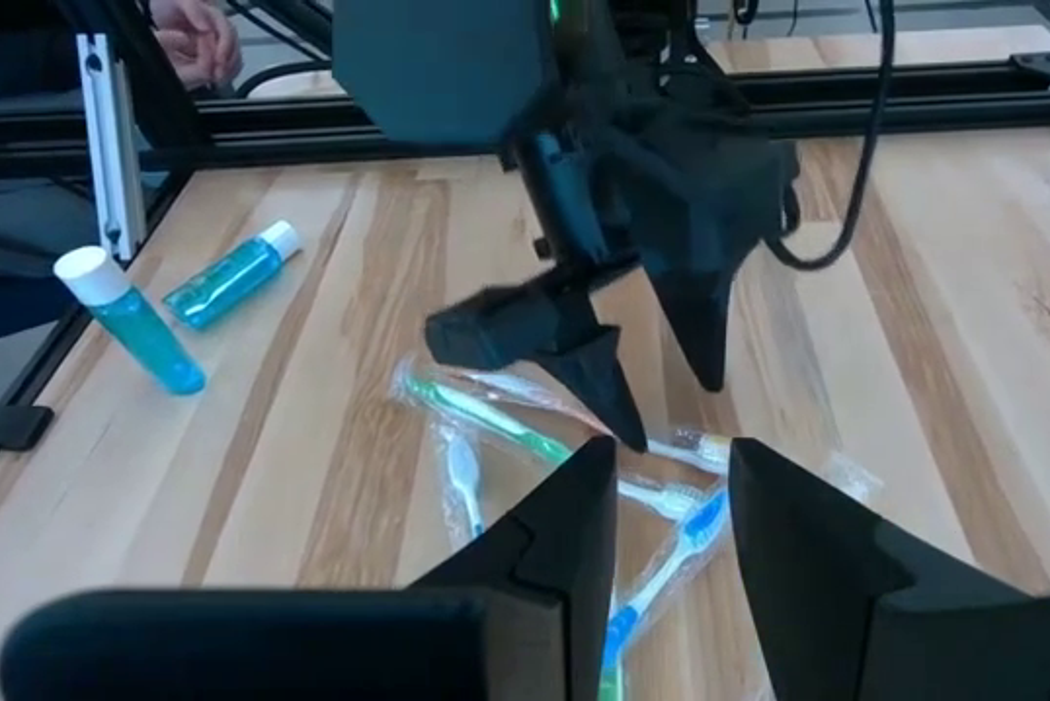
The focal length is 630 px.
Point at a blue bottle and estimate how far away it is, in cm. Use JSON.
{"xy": [86, 270], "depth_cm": 29.9}
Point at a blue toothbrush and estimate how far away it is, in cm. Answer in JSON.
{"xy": [701, 528], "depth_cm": 29.4}
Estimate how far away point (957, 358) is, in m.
0.356
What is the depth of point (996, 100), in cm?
49.9
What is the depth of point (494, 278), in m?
0.411
